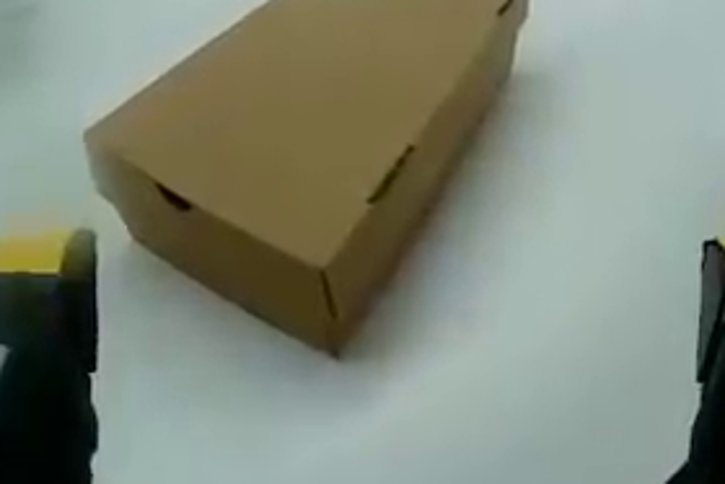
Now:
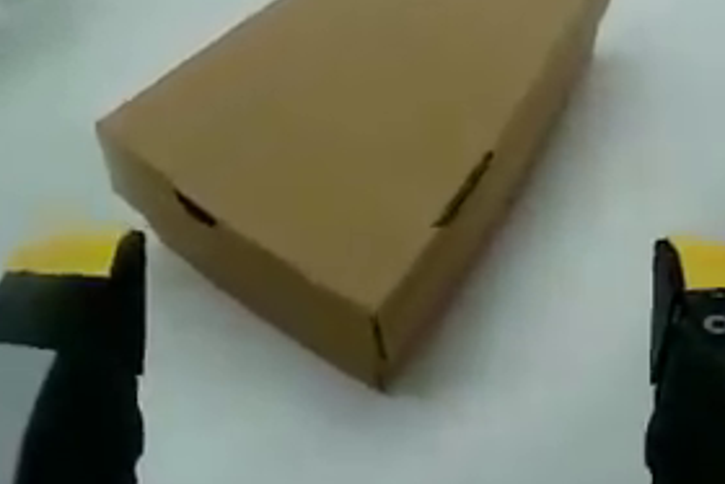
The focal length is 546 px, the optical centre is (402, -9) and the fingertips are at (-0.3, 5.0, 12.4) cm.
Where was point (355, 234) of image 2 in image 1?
[304, 207]
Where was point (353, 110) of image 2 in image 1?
[300, 116]
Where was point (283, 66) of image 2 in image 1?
[240, 83]
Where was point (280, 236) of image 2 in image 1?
[246, 214]
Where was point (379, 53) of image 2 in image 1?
[320, 70]
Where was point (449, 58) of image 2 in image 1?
[379, 73]
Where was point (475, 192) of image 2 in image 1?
[401, 176]
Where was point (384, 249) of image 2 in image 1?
[328, 219]
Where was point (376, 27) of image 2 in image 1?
[317, 49]
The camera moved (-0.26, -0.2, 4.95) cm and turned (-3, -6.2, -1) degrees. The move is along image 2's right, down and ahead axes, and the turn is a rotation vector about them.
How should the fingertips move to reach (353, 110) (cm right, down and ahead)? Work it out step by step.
Match in image 1: (300, 116)
Lens distortion: too large to triangulate
Depth ≈ 22.5 cm
Right of the camera = (x - centre x) · depth / focal length = (353 - 402) · 22.5 / 546 = -2.0 cm
Down from the camera = (y - centre y) · depth / focal length = (110 - (-9)) · 22.5 / 546 = 4.9 cm
From the fingertips = (right, down, depth) - fingertips = (-2.0, 4.9, 22.5) - (-0.3, 5.0, 12.4) = (-1.7, -0.1, 10.1) cm
If I closed now, would that point be between the fingertips? no
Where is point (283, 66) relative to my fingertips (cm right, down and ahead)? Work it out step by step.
Match in image 1: (240, 83)
Lens distortion: too large to triangulate
Depth ≈ 25.4 cm
Right of the camera = (x - centre x) · depth / focal length = (283 - 402) · 25.4 / 546 = -5.5 cm
Down from the camera = (y - centre y) · depth / focal length = (66 - (-9)) · 25.4 / 546 = 3.5 cm
From the fingertips = (right, down, depth) - fingertips = (-5.5, 3.5, 25.4) - (-0.3, 5.0, 12.4) = (-5.2, -1.5, 13.0) cm
If I closed now, would that point be between the fingertips? no
